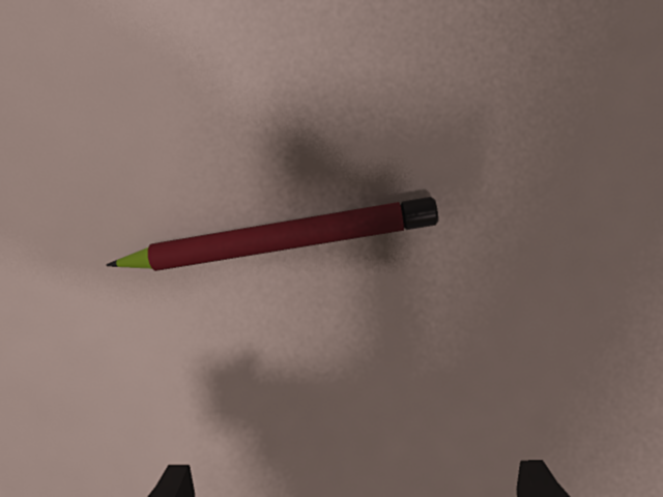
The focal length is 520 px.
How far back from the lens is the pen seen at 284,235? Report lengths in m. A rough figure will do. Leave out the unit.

0.16

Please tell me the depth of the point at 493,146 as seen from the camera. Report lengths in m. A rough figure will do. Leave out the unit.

0.16

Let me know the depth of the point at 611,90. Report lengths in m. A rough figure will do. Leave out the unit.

0.15

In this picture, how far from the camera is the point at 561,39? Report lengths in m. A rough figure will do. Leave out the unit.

0.15

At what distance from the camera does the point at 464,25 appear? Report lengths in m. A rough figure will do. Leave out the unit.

0.15

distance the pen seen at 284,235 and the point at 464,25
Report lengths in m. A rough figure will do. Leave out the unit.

0.08

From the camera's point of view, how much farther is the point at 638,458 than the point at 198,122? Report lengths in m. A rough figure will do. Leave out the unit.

0.05

